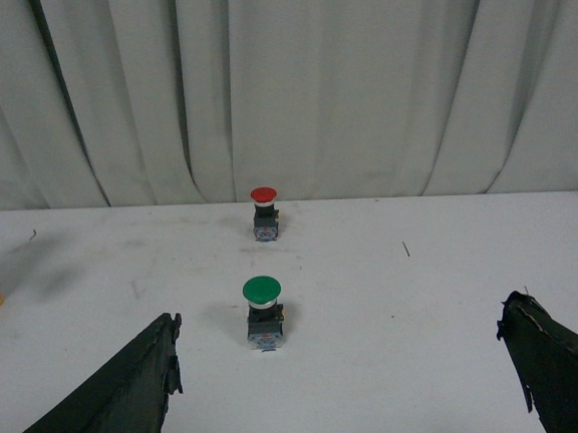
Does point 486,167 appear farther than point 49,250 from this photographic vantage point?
Yes

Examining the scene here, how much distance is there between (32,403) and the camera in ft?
1.246

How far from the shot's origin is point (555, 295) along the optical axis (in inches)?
19.24

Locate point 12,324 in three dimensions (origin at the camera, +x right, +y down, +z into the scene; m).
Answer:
(-0.331, 0.129, 0.474)

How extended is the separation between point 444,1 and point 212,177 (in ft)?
1.414

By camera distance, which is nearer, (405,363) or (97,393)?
(97,393)

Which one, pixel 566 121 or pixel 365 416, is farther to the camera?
pixel 566 121

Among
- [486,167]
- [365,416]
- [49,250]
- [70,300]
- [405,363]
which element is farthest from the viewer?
[486,167]

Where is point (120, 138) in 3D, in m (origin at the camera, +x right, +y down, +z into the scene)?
(-0.267, -0.123, 0.636)

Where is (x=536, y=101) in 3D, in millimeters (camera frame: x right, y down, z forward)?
(373, -173, 598)

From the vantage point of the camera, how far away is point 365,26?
0.546 meters

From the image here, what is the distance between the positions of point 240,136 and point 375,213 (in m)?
0.256

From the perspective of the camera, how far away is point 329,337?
1.440ft

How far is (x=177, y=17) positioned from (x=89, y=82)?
16.3cm

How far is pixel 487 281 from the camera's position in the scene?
20.27 inches

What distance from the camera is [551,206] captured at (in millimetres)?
678

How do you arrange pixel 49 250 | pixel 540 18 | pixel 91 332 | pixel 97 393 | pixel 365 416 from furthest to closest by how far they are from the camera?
pixel 49 250, pixel 540 18, pixel 91 332, pixel 365 416, pixel 97 393

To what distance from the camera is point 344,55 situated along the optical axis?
1.863 feet

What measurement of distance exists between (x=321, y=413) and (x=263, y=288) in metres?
0.127

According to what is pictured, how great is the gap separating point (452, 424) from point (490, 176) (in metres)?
0.476

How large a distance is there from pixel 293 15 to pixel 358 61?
0.363 ft

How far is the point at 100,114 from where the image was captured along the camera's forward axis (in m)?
0.610

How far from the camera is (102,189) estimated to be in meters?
0.705
